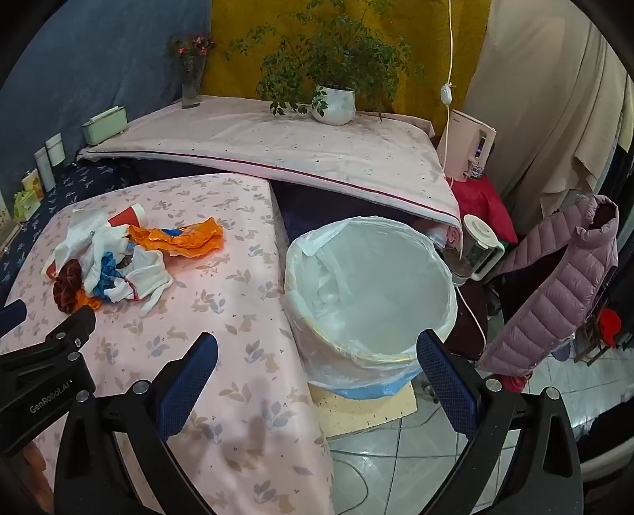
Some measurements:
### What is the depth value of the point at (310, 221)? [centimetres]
75 centimetres

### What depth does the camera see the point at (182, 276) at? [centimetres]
31 centimetres

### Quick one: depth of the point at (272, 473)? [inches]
7 inches

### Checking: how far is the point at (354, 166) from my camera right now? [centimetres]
52 centimetres

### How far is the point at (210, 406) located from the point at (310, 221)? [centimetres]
62 centimetres

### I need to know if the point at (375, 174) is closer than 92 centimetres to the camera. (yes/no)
Yes

